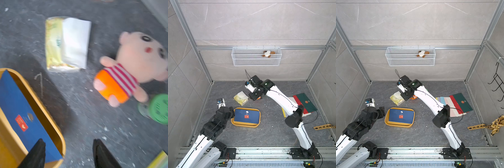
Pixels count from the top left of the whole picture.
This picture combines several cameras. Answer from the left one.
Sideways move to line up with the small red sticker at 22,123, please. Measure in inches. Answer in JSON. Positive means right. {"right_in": -4.8}
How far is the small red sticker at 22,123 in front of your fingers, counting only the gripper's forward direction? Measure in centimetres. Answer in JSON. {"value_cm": 12.1}
